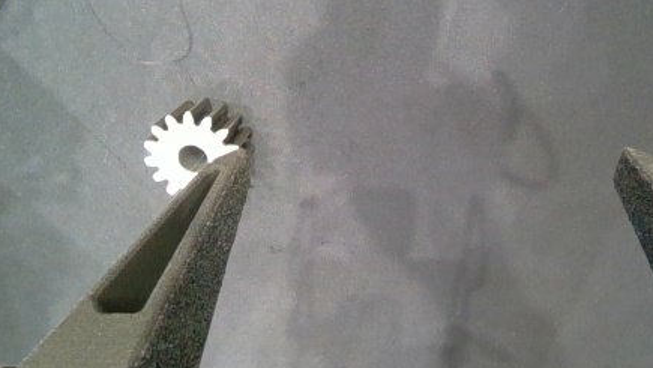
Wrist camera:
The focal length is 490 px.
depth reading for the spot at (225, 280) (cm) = 33.2
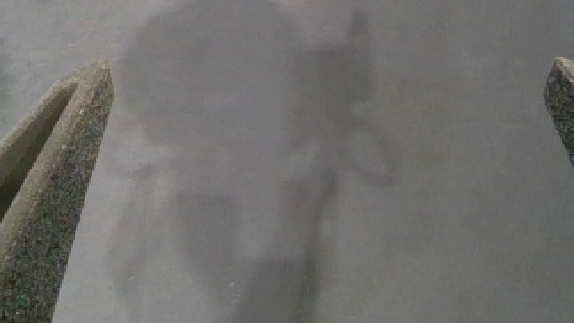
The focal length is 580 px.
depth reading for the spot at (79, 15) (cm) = 27.4
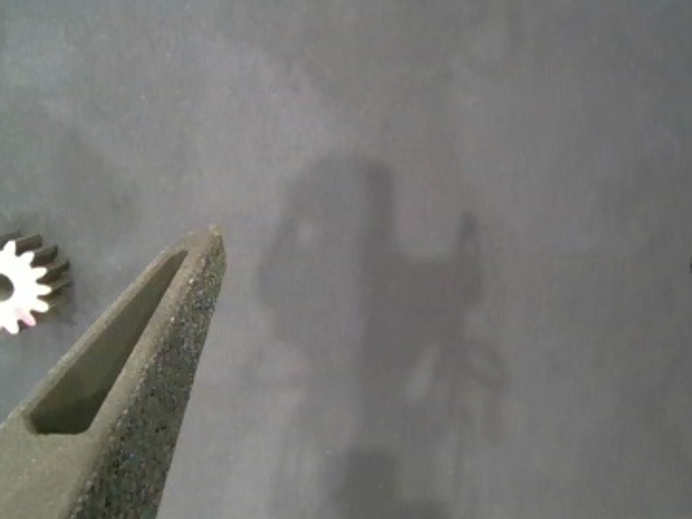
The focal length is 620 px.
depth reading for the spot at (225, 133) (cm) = 34.9
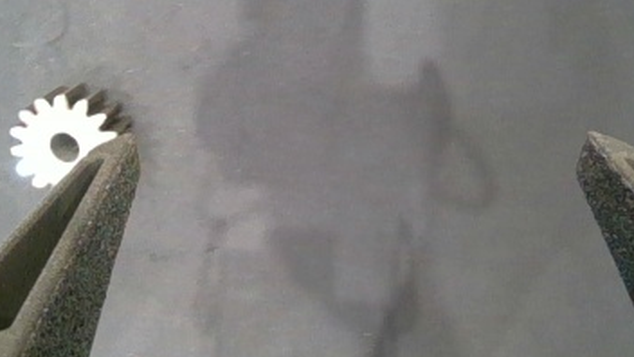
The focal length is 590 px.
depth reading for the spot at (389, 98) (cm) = 30.3
